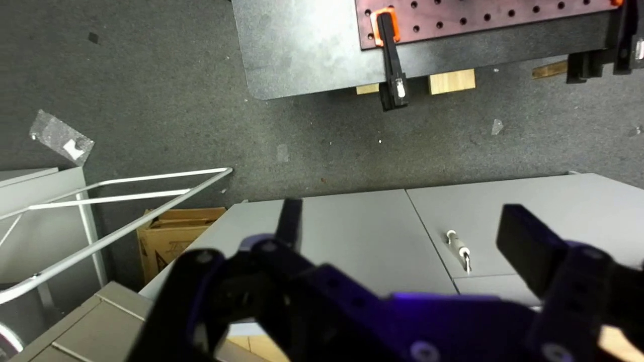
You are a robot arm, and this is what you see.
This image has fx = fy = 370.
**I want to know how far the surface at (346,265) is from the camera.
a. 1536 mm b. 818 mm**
b. 818 mm

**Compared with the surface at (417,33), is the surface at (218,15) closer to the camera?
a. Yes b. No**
b. No

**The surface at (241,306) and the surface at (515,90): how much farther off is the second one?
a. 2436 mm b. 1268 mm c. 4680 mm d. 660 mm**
b. 1268 mm

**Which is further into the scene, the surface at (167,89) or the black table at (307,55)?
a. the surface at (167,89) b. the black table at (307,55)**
a. the surface at (167,89)

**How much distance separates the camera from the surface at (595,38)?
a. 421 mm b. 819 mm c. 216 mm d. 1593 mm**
a. 421 mm

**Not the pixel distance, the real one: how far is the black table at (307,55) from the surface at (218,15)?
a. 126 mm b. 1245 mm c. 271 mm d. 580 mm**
b. 1245 mm

